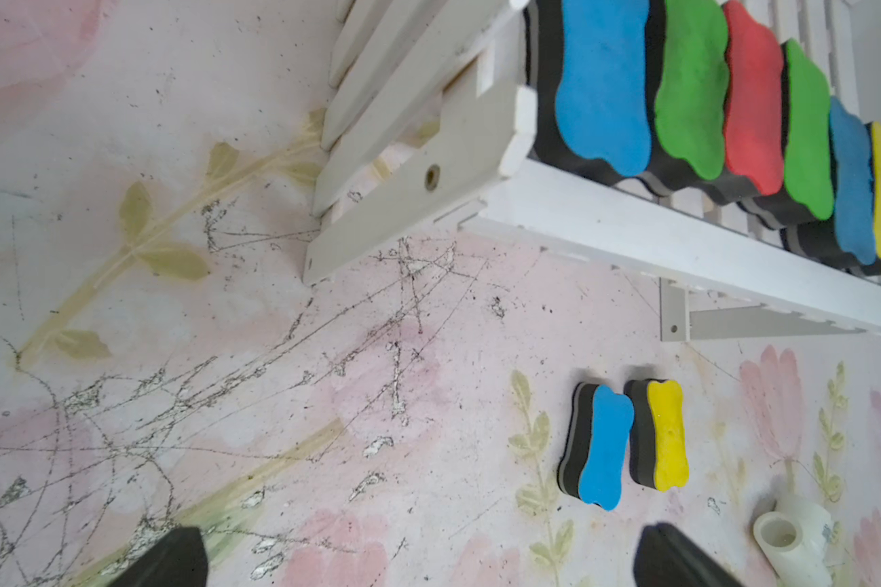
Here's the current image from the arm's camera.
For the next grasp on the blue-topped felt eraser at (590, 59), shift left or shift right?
right
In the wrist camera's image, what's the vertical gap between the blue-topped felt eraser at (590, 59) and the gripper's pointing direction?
8.5 centimeters up
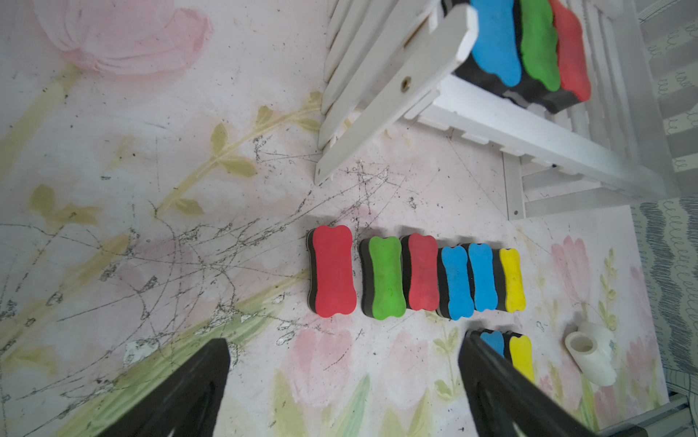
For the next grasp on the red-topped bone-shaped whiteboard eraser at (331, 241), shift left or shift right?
left
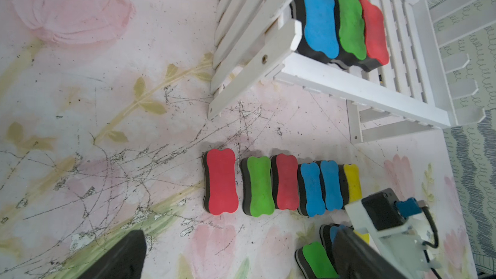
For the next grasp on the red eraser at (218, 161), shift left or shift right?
left
